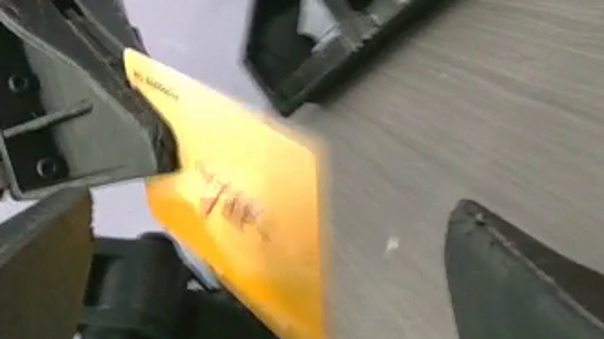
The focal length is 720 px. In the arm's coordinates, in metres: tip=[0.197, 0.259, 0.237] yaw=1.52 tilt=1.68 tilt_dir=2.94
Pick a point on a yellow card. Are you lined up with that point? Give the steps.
Yellow card: pixel (245, 198)
Going straight down, the gripper lands at: (283, 219)
Offset right in the image ≈ -0.010 m
Offset up in the image ≈ 0.012 m
Image right, in the arm's axes = (cos(yaw), sin(yaw)) = (cos(1.52), sin(1.52)) = (0.051, 0.999)
Image up, in the arm's axes = (-sin(yaw), cos(yaw)) = (-0.999, 0.051)
Move = offset right × image right + offset up × image up = -0.010 × (0.051, 0.999) + 0.012 × (-0.999, 0.051) = (-0.012, -0.009) m
Target = tip + move = (0.197, 0.259) + (-0.012, -0.009) = (0.185, 0.250) m
Length of the move = √((-0.012)² + (-0.009)²) = 0.015 m
Lined up (within 0.02 m)? 0.015 < 0.02, so yes
